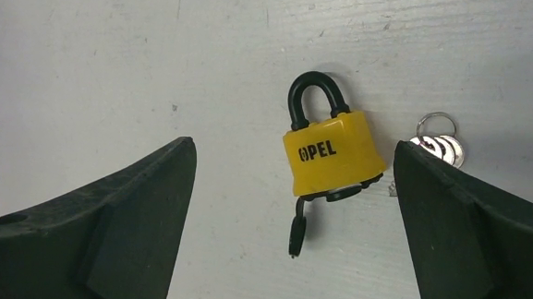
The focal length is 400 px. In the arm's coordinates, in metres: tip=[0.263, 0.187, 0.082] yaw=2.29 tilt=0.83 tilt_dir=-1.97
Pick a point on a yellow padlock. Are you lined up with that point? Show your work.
Yellow padlock: at (333, 149)
Where the gripper would land if lowered straight down: (345, 120)
Error right in the image: about -0.004 m
Error up in the image: about -0.015 m
Image right, in the arm's axes = (cos(yaw), sin(yaw)) = (cos(2.29), sin(2.29)) = (-0.659, 0.752)
Image up, in the arm's axes = (-sin(yaw), cos(yaw)) = (-0.752, -0.659)
Move = error right * image right + error up * image up = -0.004 * (-0.659, 0.752) + (-0.015) * (-0.752, -0.659) = (0.014, 0.007) m
Goal = tip + move = (0.263, 0.187) + (0.014, 0.007) = (0.277, 0.194) m
Distance to move = sqrt(0.014^2 + 0.007^2) = 0.016 m
Lined up (within 0.02 m)? 0.016 < 0.02, so yes
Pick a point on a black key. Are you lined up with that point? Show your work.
Black key: at (296, 228)
Where the gripper would land if lowered straight down: (345, 120)
Error right in the image: about -0.029 m
Error up in the image: about -0.066 m
Image right, in the arm's axes = (cos(yaw), sin(yaw)) = (cos(2.29), sin(2.29)) = (-0.659, 0.752)
Image up, in the arm's axes = (-sin(yaw), cos(yaw)) = (-0.752, -0.659)
Move = error right * image right + error up * image up = -0.029 * (-0.659, 0.752) + (-0.066) * (-0.752, -0.659) = (0.069, 0.022) m
Goal = tip + move = (0.263, 0.187) + (0.069, 0.022) = (0.332, 0.209) m
Distance to move = sqrt(0.069^2 + 0.022^2) = 0.072 m
Lined up (within 0.02 m)? 0.072 >= 0.02, so no
